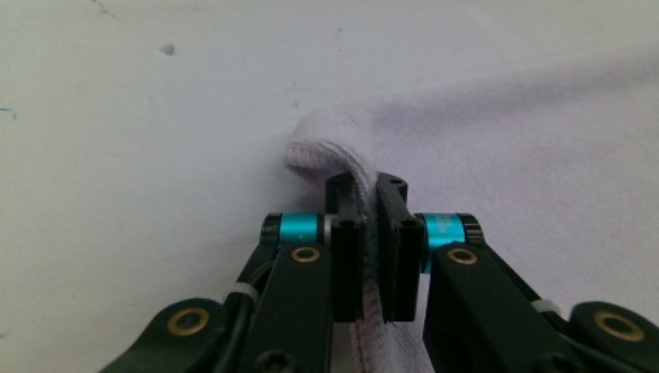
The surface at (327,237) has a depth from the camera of 8 cm.
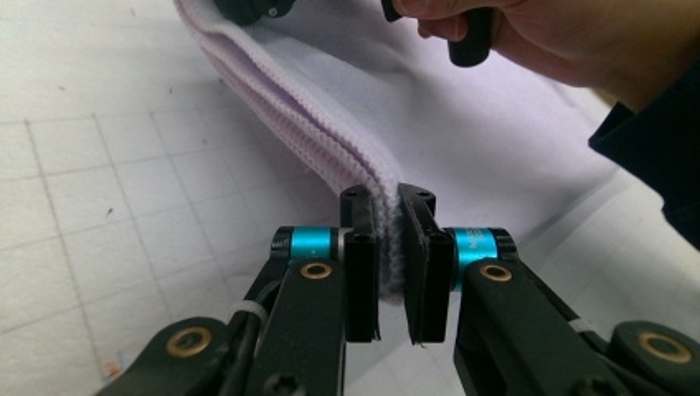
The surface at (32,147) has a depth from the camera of 12 cm.
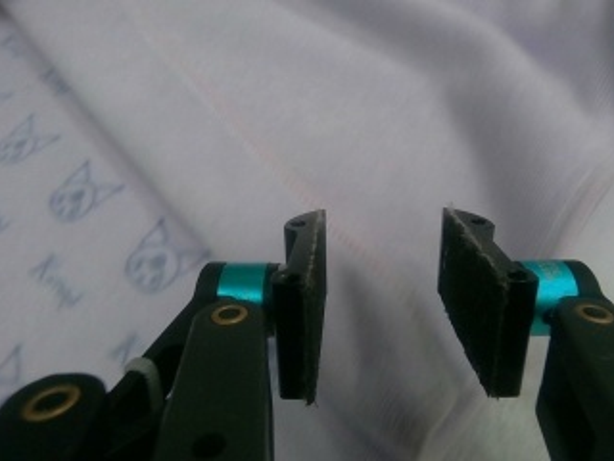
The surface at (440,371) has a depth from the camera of 11 cm.
